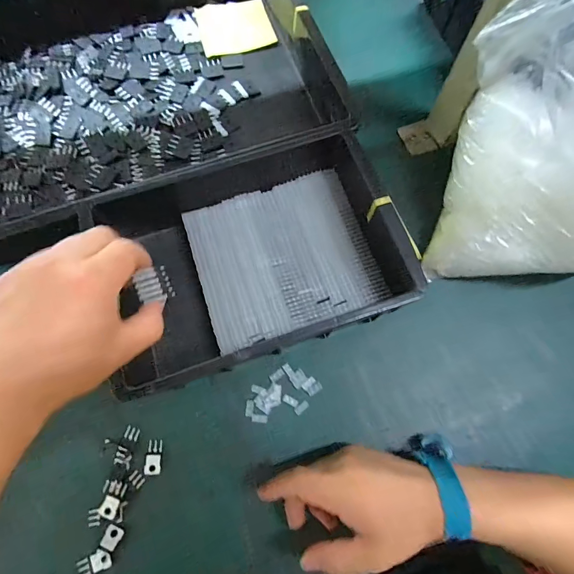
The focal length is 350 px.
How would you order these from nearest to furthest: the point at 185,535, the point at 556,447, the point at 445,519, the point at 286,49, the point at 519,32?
the point at 519,32 < the point at 445,519 < the point at 185,535 < the point at 286,49 < the point at 556,447

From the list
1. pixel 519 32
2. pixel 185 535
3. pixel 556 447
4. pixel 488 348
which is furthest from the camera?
pixel 556 447

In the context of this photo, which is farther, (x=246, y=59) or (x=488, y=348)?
(x=246, y=59)

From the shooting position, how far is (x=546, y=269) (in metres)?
0.365

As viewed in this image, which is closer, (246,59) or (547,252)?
(547,252)

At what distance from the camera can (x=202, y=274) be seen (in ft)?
1.253

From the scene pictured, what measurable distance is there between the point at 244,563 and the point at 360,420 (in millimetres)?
170

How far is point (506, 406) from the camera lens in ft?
1.190

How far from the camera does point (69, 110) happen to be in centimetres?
47.5

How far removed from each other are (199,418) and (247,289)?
0.142m

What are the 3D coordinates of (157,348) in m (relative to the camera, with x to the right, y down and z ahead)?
(-0.138, 0.066, 0.377)

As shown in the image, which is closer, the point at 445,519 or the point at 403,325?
the point at 445,519

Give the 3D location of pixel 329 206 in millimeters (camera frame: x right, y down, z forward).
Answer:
(49, -92, 407)

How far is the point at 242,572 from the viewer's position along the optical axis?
0.328 metres

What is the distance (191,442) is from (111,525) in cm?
9.9

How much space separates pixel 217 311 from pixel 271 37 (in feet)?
1.376

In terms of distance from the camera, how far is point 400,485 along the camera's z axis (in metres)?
0.284

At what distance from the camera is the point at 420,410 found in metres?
0.371

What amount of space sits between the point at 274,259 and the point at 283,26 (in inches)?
14.58

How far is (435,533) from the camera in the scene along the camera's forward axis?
0.273 m

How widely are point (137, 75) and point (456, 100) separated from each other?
42.5 cm

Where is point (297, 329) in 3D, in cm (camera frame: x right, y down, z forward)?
(1.1, 4.3, 36.3)

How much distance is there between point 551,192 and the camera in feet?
1.069
